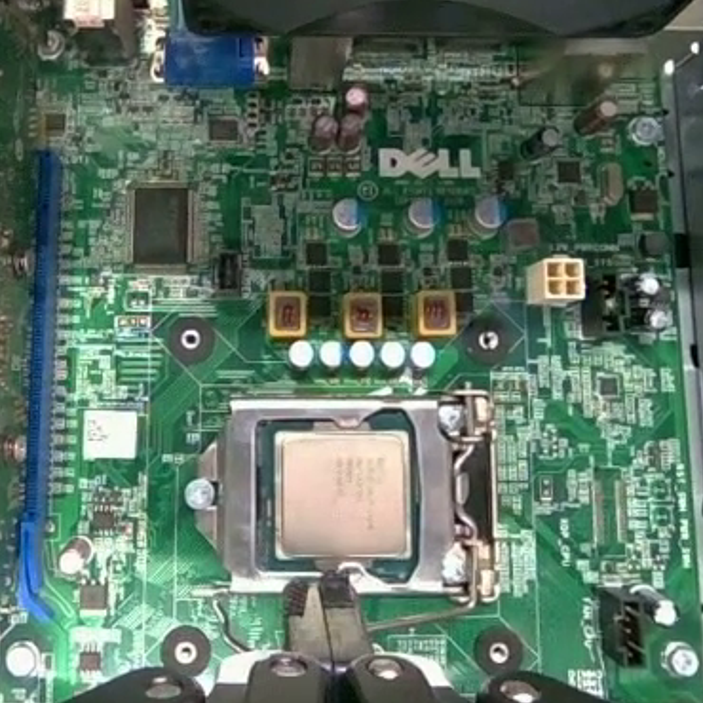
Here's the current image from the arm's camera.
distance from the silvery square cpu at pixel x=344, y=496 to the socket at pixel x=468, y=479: 31 millimetres
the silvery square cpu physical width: 32 millimetres
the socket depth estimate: 183 millimetres
